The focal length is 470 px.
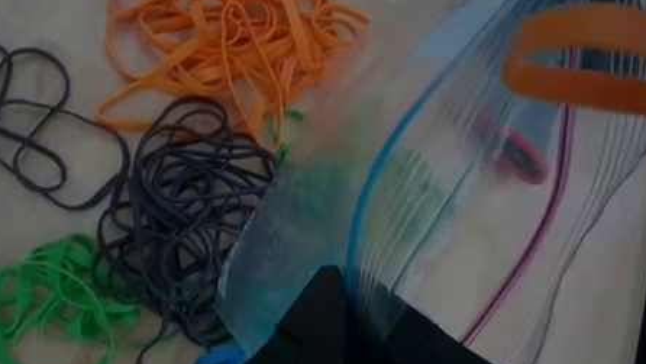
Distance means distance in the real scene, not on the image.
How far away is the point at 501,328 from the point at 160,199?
0.245 metres

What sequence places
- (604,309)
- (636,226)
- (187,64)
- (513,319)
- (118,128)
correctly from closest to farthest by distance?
(118,128)
(187,64)
(513,319)
(604,309)
(636,226)

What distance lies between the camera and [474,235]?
0.329 meters

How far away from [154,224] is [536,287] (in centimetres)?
27.4

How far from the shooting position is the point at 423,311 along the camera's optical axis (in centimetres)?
29.9

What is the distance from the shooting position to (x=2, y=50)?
21.6 centimetres

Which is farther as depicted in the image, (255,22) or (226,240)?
(255,22)

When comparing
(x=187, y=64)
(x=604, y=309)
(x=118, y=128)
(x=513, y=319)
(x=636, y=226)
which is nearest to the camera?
(x=118, y=128)

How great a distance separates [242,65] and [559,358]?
30.5 cm

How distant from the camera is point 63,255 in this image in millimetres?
203

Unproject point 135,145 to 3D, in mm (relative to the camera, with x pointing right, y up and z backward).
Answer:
(-97, 19, -238)

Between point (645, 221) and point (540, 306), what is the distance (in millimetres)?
150

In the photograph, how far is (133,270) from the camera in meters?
0.219

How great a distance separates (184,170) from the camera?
24.2cm

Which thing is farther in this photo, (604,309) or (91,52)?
(604,309)

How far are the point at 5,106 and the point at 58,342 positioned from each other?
11.4 centimetres

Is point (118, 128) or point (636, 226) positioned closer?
point (118, 128)

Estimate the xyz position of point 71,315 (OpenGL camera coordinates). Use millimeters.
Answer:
(-115, -61, -204)

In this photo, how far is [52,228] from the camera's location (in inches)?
8.40

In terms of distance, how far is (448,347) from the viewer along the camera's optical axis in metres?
0.065

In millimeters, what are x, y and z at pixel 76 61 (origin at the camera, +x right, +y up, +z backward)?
(-125, 61, -232)

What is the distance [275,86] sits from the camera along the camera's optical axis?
26.9 cm

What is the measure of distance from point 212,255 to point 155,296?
0.112 ft
